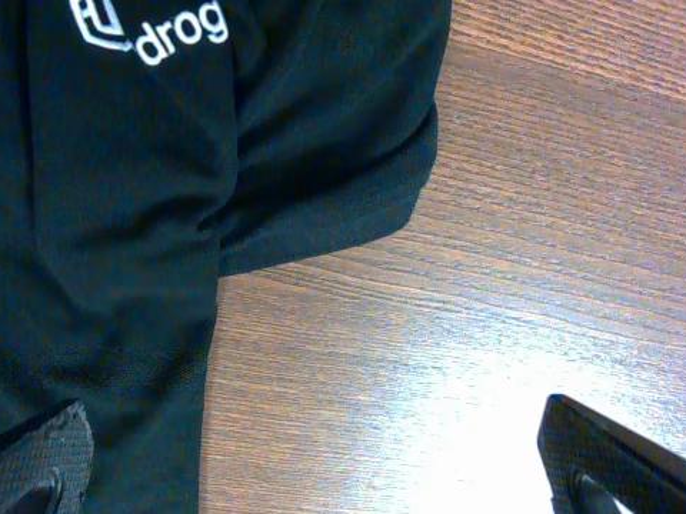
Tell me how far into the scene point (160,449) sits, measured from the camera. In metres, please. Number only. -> 0.186
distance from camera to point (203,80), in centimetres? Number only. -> 14.3
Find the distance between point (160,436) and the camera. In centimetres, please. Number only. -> 18.4
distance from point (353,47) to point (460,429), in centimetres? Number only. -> 16.8
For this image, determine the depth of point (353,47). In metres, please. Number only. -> 0.149
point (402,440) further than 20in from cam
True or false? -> False
